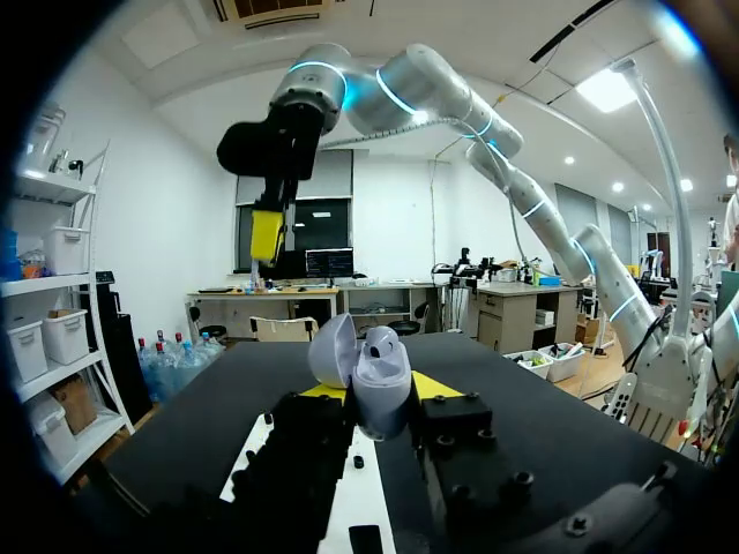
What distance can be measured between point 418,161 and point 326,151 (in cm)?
125.7

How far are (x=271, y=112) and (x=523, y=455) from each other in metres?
0.481

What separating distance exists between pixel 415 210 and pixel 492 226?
43.71 inches

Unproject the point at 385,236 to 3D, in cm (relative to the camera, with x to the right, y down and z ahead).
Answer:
(5.5, -56.9, 298.3)

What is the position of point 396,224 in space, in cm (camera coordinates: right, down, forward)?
(20.1, -72.2, 299.6)

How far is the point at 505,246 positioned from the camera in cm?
307.1

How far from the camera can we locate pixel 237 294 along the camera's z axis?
2.074 m

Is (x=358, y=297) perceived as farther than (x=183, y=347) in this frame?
Yes

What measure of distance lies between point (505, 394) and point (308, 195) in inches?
121.29

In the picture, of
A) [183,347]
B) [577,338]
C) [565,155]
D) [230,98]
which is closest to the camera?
[183,347]

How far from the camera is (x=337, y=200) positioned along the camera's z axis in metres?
2.994

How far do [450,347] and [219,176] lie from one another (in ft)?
11.399

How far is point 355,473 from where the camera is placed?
0.190 meters

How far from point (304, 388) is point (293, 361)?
0.435ft

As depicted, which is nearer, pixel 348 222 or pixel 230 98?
pixel 230 98

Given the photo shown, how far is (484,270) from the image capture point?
1.952 m

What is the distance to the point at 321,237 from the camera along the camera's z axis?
9.827ft

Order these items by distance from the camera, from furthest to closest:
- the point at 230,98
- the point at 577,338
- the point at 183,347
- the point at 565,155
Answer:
the point at 565,155, the point at 577,338, the point at 230,98, the point at 183,347

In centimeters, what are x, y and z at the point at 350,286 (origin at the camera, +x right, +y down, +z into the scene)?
(-31.2, 5.1, 250.6)

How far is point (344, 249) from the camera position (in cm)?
267.1

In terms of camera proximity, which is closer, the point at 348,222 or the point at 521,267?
the point at 521,267

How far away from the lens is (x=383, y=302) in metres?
2.859

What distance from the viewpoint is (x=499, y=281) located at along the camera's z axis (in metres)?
2.491
